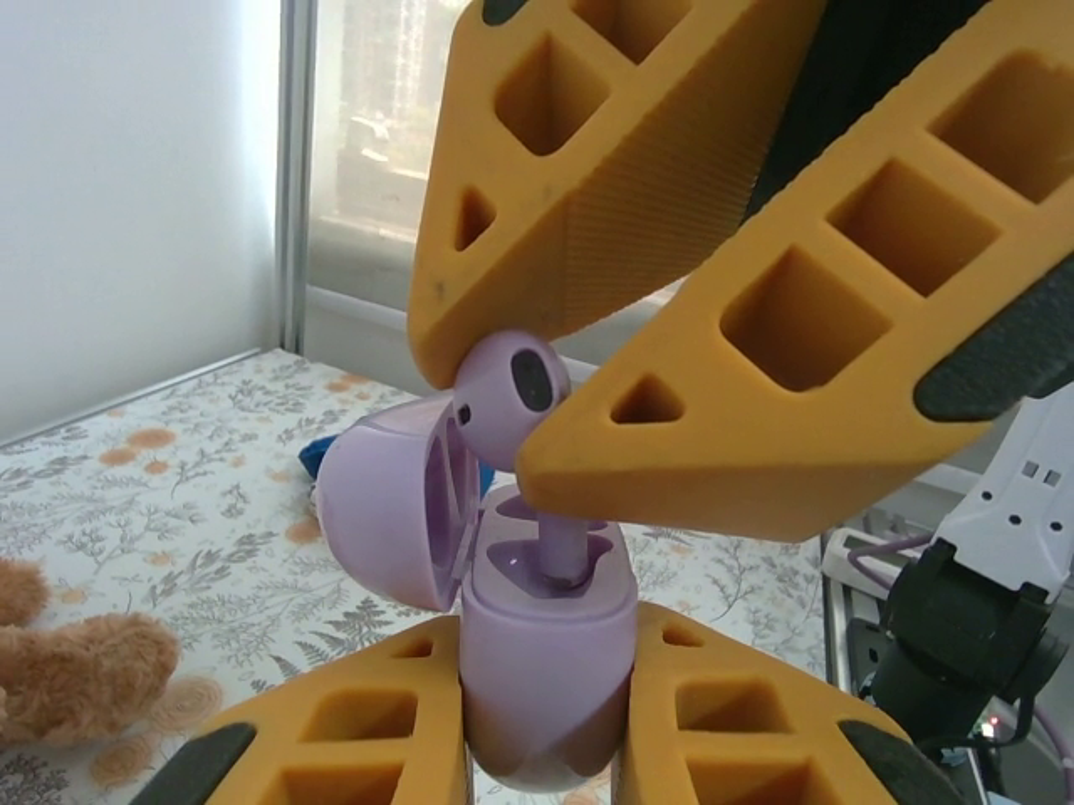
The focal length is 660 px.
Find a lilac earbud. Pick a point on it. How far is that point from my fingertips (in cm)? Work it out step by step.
Where the fingertips would meet: at (543, 648), depth ≈ 9.3 cm
Lilac earbud: at (509, 386), depth ≈ 6.7 cm
Ahead = object depth − fingertip depth = 6.7 − 9.3 = -2.6 cm
Right of the fingertips ≈ -0.4 cm
Down from the fingertips ≈ -3.7 cm
Distance = √(ahead² + right² + down²) = √((-2.6)² + (-0.4)² + (-3.7)²) = 4.5 cm
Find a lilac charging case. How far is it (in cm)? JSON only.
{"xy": [546, 646], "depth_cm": 6.7}
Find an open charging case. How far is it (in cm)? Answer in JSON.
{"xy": [541, 696], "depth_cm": 6.7}
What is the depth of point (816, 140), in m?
0.10
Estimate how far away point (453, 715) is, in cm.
6.8
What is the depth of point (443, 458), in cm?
7.8
